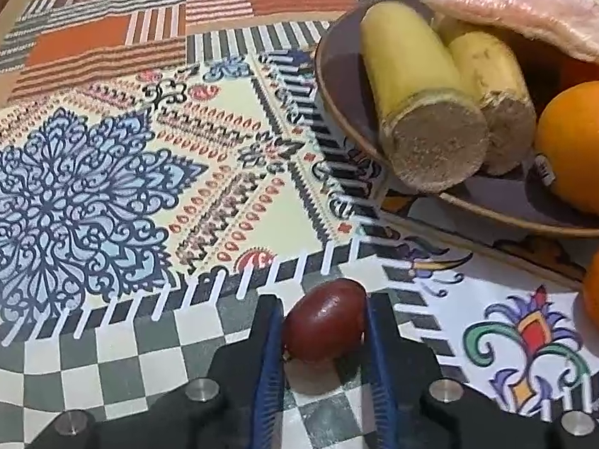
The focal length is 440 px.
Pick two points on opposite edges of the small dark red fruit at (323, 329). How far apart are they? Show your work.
True size ≈ 2.4 cm
Edge pixels: (322, 363), (325, 281)
Size in the image = √((325 - 322)² + (363 - 281)²) = 82 px
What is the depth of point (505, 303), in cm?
14.5
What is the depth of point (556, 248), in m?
0.161
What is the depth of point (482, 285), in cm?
15.0
